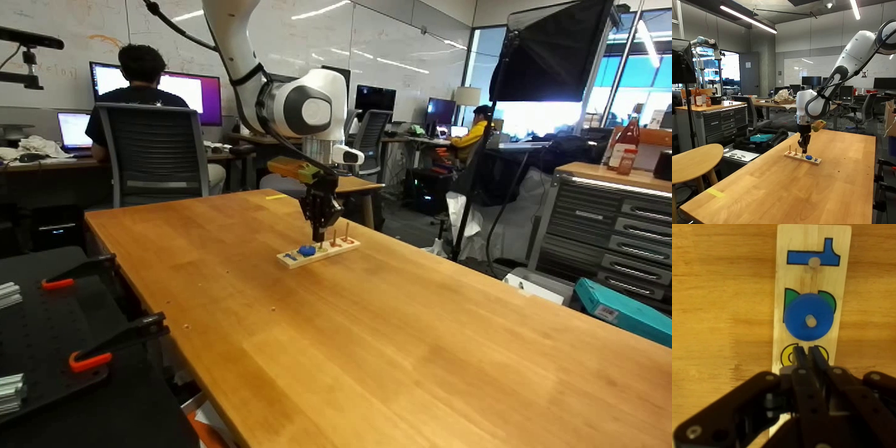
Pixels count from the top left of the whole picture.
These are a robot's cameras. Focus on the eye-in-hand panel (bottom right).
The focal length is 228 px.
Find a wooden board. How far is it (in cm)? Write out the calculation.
Location: (793, 278)
Endpoints: (774, 297), (842, 300)
Size in pixels = sqrt((842 - 774)**2 + (300 - 297)**2) = 68 px
True size ~ 5.7 cm
Distance = focal length * true size / size in pixels = 228 * 5.7 / 68 = 19.1 cm
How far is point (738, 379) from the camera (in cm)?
22.0
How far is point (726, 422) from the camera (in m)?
0.088
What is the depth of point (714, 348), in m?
0.210
